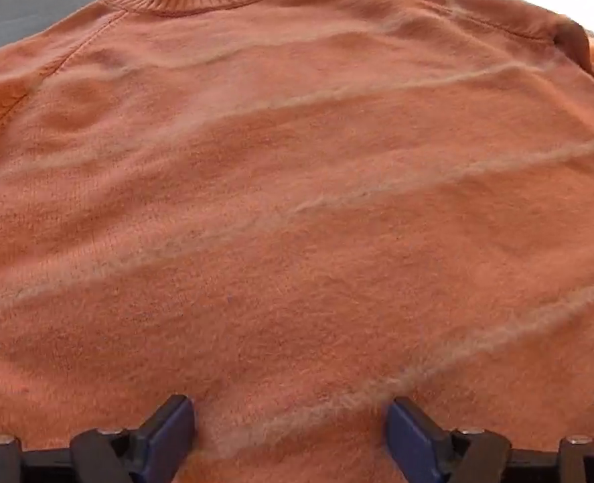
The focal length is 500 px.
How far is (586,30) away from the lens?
503 mm

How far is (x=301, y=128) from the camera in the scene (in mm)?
269

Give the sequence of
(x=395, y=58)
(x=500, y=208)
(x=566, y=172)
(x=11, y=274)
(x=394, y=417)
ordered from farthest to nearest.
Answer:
(x=395, y=58)
(x=566, y=172)
(x=500, y=208)
(x=11, y=274)
(x=394, y=417)

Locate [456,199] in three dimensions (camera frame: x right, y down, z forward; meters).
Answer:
(0.076, -0.021, 0.232)

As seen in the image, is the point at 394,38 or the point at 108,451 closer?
the point at 108,451

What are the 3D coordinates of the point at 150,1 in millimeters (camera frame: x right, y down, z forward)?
(-127, -214, 392)

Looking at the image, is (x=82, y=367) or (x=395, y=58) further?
(x=395, y=58)

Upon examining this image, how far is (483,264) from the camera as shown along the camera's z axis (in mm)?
206

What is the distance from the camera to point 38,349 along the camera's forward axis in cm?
16.4

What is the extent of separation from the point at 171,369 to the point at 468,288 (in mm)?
120

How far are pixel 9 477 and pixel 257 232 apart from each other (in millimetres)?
150

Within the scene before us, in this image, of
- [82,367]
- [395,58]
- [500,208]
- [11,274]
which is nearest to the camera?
[82,367]

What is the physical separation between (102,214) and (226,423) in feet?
0.385

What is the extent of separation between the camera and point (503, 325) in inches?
7.16

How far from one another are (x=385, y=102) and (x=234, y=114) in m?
0.090

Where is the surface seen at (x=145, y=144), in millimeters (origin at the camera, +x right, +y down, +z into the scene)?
(-79, -52, 253)

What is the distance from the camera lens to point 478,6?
1.302 feet

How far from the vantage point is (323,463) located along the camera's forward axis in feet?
0.470

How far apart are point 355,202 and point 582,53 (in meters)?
0.304

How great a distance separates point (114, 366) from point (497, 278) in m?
0.156

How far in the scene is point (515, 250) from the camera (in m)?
0.213

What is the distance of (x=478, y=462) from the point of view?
0.084 m

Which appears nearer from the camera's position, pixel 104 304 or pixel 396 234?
pixel 104 304
